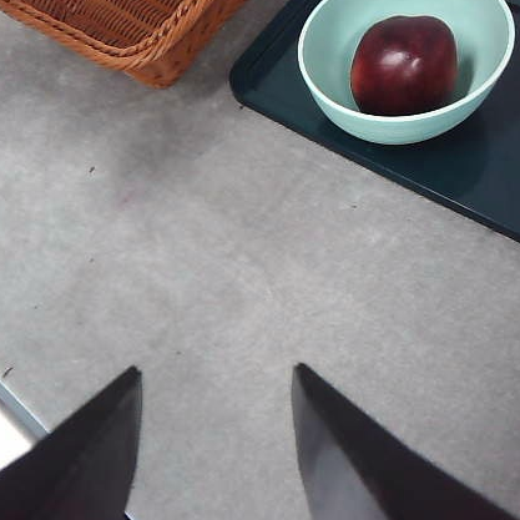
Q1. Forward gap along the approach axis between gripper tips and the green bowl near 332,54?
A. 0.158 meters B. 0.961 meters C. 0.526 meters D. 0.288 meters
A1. D.

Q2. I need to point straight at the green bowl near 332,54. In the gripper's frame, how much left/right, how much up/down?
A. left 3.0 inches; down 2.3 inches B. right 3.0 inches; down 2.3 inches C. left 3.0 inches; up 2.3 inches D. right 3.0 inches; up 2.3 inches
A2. D.

